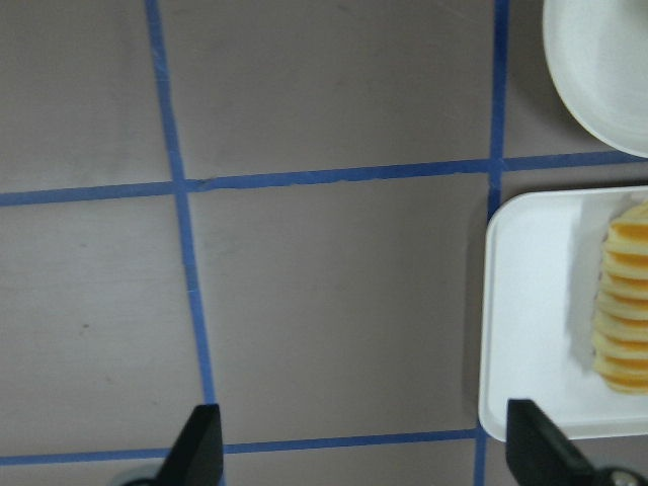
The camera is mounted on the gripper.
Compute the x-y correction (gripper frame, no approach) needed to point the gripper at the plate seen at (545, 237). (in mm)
Right 159 mm and up 39 mm

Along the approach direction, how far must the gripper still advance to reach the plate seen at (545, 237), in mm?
215 mm

